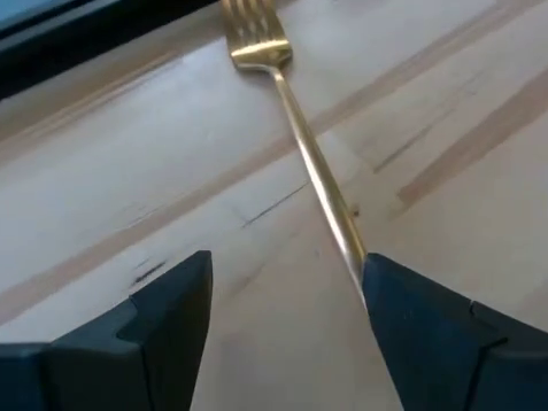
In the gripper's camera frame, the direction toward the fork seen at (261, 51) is up.
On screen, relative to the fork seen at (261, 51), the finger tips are lower.
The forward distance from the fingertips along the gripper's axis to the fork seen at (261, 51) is 7.5 centimetres.
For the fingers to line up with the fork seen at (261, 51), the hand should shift 1.0 centimetres left.
